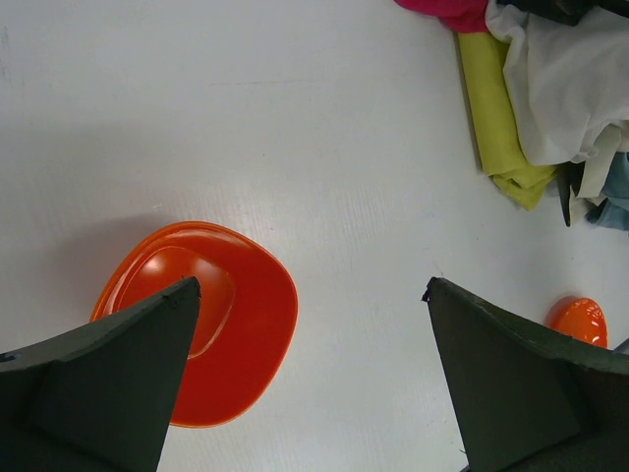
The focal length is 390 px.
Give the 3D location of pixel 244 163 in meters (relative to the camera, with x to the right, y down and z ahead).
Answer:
(-0.057, -0.061, 0.300)

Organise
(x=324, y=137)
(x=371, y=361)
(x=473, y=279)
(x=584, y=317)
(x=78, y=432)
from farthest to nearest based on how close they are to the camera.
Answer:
(x=584, y=317) > (x=473, y=279) > (x=371, y=361) > (x=324, y=137) > (x=78, y=432)

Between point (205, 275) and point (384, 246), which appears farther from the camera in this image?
point (384, 246)

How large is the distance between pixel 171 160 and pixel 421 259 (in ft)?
0.839

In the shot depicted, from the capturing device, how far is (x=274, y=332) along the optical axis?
9.82 inches

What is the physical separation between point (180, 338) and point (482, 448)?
0.097 m

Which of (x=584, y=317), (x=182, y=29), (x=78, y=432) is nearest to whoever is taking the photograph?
(x=78, y=432)

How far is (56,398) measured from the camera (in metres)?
0.069

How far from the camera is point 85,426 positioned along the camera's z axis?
0.255ft

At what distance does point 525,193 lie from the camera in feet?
1.489

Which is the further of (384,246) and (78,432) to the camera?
(384,246)

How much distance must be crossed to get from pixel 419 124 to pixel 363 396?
274 mm

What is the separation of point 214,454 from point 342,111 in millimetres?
302

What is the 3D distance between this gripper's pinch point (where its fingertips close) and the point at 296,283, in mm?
178

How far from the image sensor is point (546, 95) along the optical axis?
0.379m

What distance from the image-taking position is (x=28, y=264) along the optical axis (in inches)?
9.17

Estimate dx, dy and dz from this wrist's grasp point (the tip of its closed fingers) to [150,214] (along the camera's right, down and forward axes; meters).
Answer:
(-0.114, -0.036, 0.118)

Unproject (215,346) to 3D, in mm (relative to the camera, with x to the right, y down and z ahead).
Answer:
(-76, 77, 286)

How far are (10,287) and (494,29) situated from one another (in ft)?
1.544

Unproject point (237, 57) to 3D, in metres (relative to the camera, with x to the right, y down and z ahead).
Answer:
(-0.062, -0.142, 0.294)

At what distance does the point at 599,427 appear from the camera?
60mm

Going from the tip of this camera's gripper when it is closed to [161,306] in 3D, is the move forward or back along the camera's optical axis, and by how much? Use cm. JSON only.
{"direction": "back", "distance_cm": 3.5}

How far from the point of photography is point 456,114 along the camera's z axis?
41.8 cm

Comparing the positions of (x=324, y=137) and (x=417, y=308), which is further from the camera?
(x=417, y=308)

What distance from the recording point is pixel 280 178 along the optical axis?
316 mm

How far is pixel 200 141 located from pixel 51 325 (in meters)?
0.157

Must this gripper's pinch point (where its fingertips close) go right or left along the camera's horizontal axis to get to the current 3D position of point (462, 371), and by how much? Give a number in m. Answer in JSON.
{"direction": "right", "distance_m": 0.045}
